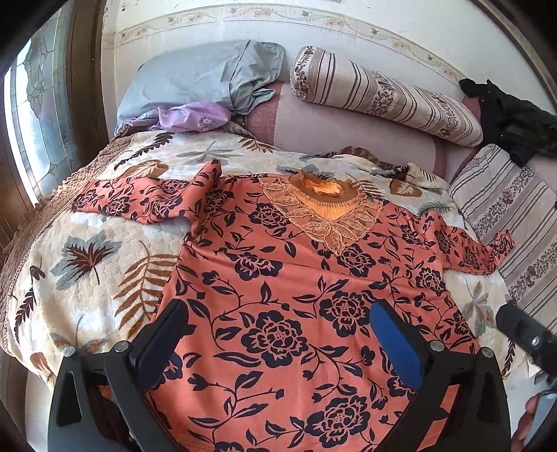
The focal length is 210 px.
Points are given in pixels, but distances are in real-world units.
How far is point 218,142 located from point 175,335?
60.6cm

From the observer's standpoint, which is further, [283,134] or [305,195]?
[283,134]

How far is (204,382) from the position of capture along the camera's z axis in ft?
0.589

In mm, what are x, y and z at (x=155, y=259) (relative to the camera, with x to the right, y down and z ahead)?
(-183, 31, 282)

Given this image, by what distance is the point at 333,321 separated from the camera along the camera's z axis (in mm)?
254

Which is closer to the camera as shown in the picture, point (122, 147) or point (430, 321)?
point (430, 321)

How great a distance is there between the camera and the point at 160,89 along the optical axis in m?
0.548

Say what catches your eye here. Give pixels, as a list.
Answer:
- lace-trimmed neckline [320,205]
- leaf-patterned bedspread [87,250]

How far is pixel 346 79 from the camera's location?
1.457ft

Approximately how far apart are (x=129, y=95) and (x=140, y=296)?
0.833 m

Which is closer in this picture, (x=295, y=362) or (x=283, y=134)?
(x=295, y=362)

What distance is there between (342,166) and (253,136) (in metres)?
0.293

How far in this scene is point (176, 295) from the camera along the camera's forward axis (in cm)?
23.8

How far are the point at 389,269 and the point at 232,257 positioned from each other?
264 millimetres

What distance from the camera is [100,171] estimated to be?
0.429 metres

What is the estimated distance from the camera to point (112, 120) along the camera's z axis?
0.757 m

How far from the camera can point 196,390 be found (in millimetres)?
172

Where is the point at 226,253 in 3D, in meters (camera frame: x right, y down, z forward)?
(-0.071, 0.020, 0.292)
